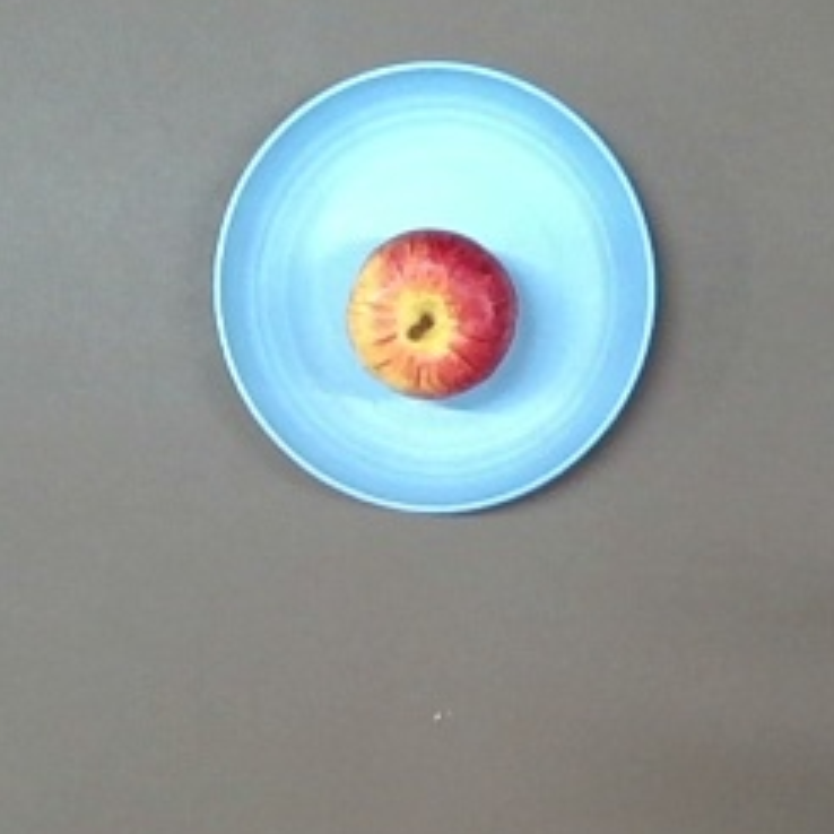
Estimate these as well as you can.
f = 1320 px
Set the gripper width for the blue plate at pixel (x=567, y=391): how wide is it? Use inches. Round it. 8 in
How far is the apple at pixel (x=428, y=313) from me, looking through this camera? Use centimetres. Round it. 55 cm
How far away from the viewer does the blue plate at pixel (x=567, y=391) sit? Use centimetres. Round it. 60 cm
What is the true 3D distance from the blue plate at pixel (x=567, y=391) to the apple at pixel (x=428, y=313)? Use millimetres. 84 mm
